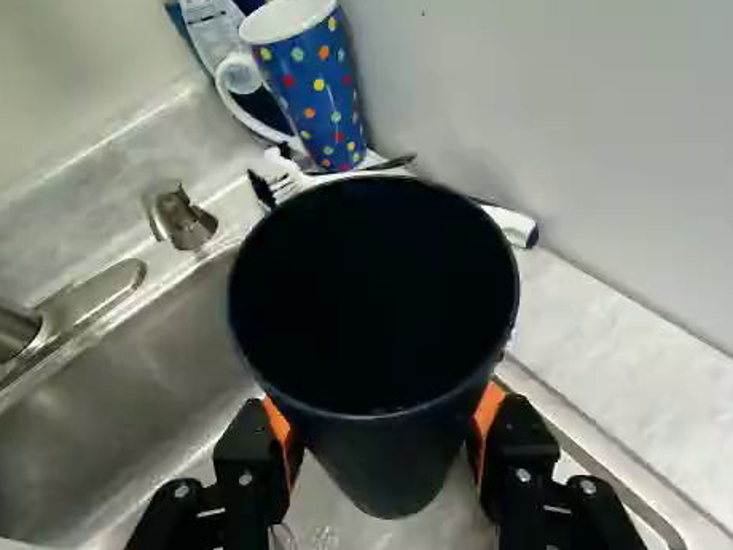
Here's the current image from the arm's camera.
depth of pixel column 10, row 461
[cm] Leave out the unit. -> 37.0
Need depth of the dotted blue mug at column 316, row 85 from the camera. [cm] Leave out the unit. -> 35.0
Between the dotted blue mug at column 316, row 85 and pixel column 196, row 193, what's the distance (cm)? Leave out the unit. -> 21.6
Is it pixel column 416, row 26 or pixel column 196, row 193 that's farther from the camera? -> pixel column 196, row 193
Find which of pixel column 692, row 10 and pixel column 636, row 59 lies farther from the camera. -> pixel column 636, row 59
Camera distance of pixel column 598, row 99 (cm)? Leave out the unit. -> 20.8
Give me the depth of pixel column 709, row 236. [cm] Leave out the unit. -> 19.7
